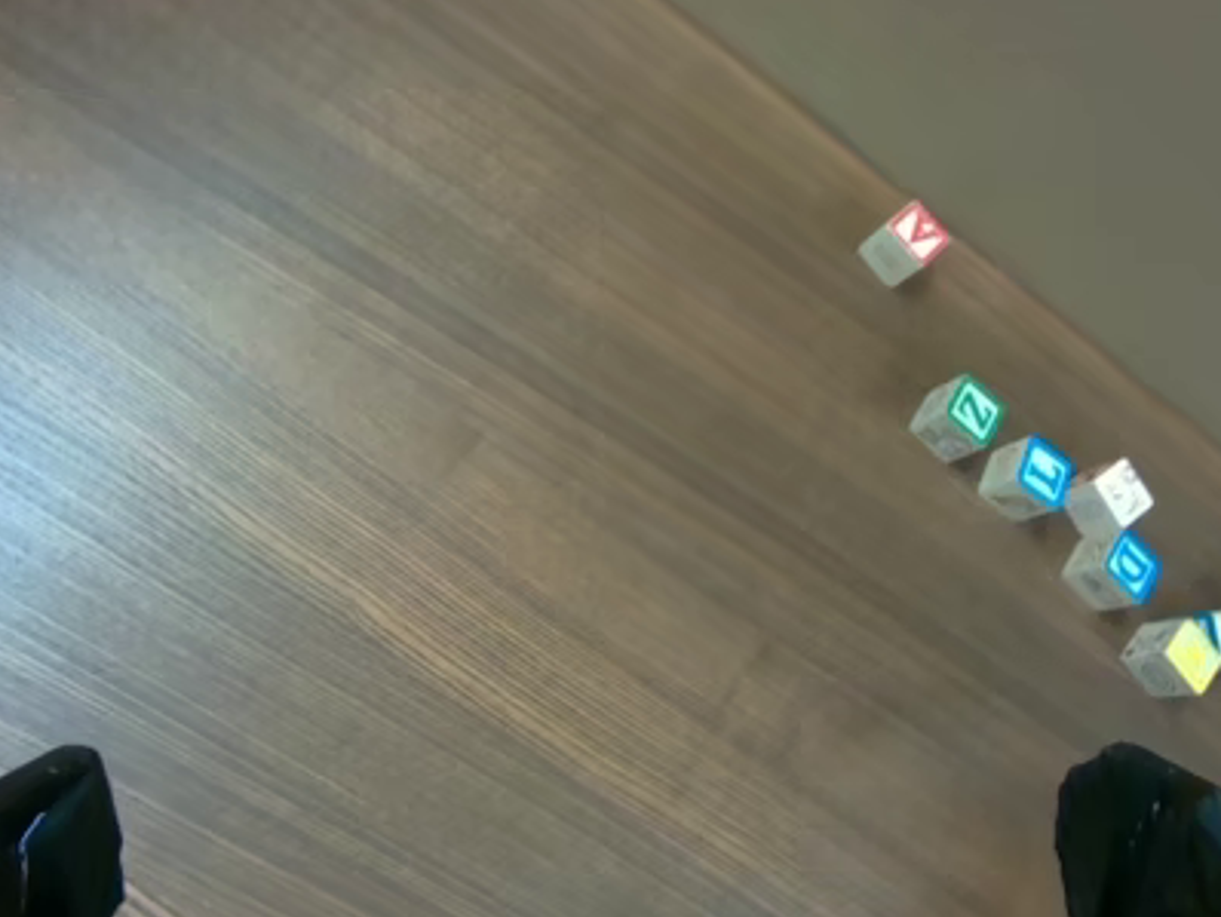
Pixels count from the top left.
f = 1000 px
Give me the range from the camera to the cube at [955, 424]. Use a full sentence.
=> Looking through the camera, the cube at [955, 424] is about 51.4 centimeters away.
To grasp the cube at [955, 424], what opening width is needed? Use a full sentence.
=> The true width of the cube at [955, 424] is 4.2 centimeters.
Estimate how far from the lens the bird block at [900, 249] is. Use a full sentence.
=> Measured from the camera, the bird block at [900, 249] is 53.8 centimeters away.
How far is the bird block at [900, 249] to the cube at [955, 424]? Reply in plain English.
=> Straight-line distance, the bird block at [900, 249] to the cube at [955, 424]: 10.0 centimeters.
